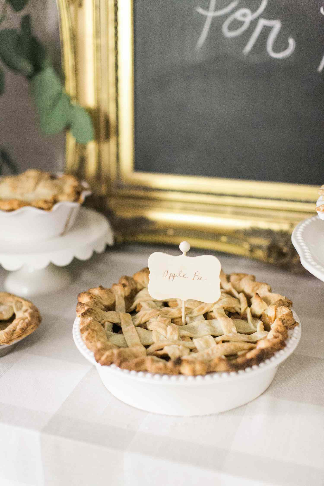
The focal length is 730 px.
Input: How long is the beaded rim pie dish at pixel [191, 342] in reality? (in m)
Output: Approx. 0.26 m.
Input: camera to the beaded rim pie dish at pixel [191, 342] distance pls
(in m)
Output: Approx. 0.85 m.
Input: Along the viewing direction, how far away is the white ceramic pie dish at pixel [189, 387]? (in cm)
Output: Approx. 81 cm.
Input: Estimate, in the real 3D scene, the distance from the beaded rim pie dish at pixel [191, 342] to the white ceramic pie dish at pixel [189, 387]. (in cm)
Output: Approx. 6 cm.
